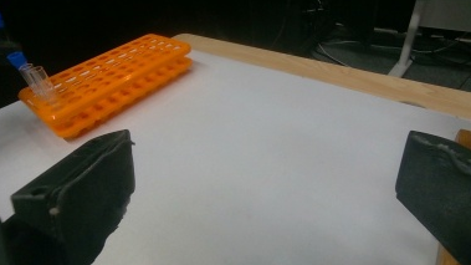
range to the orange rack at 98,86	38 cm
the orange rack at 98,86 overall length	24 cm
